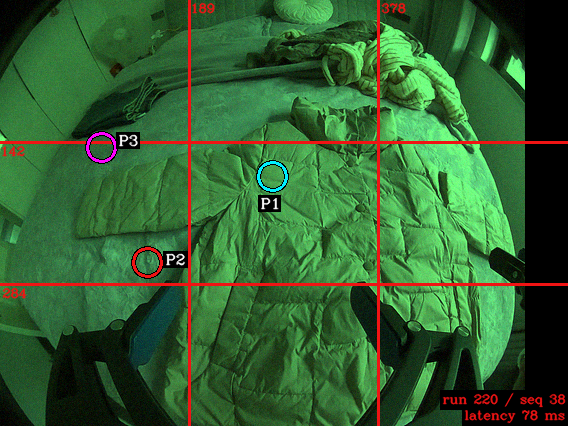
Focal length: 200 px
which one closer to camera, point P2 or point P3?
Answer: Point P2
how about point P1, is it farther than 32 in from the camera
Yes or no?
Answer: No
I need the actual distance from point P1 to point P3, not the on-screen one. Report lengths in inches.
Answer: 21.6 in
